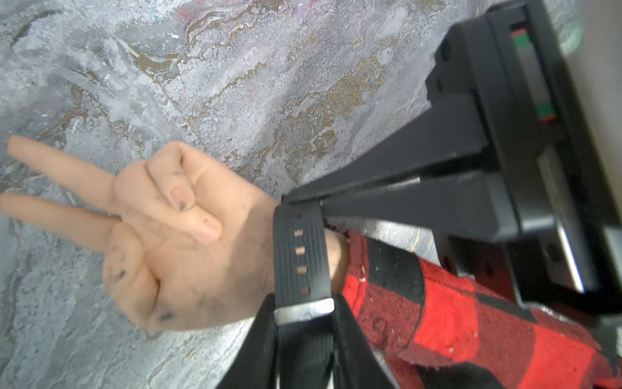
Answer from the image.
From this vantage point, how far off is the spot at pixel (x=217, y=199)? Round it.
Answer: About 0.11 m from the camera.
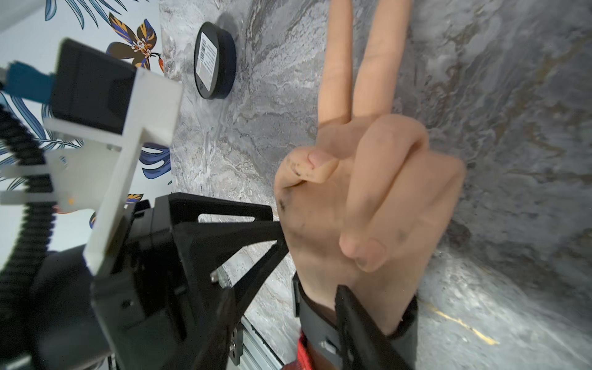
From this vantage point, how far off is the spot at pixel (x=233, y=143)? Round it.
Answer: About 0.27 m from the camera.
